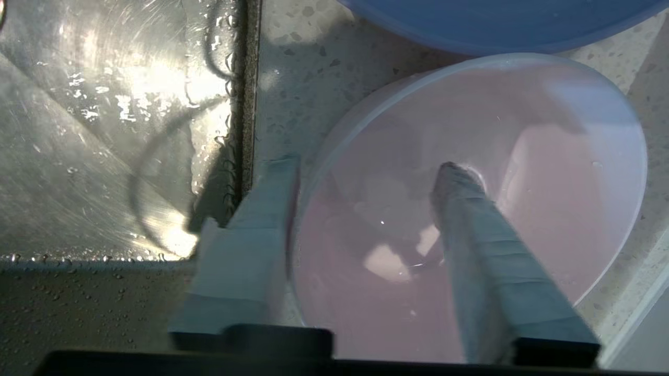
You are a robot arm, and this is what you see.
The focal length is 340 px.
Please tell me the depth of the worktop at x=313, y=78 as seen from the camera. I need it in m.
0.120 m.
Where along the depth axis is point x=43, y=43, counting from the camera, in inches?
11.0 in.
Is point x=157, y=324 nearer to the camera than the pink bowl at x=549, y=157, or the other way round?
The pink bowl at x=549, y=157.
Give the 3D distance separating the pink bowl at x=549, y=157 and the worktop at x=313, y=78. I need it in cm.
9.4 cm.
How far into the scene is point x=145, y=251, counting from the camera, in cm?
37.3 cm.
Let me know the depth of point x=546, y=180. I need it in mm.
135 mm.
